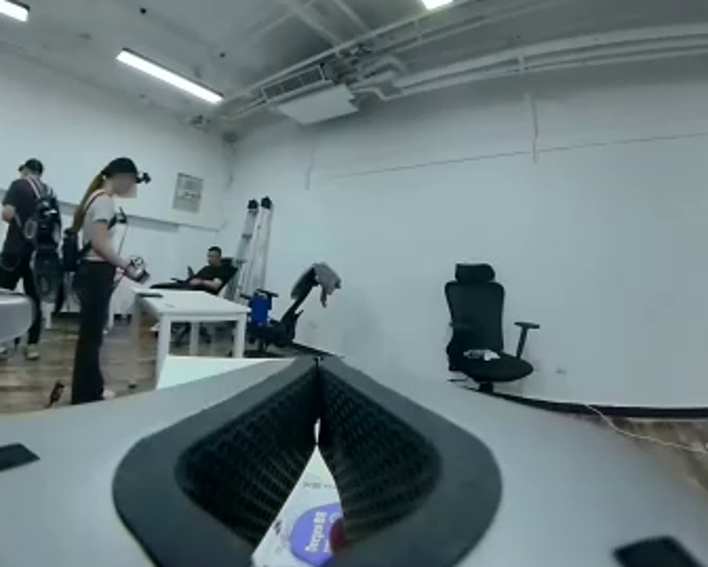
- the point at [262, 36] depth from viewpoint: 251 centimeters.
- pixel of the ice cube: Can't see any ice cube.
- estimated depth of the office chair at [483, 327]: 256 centimeters.
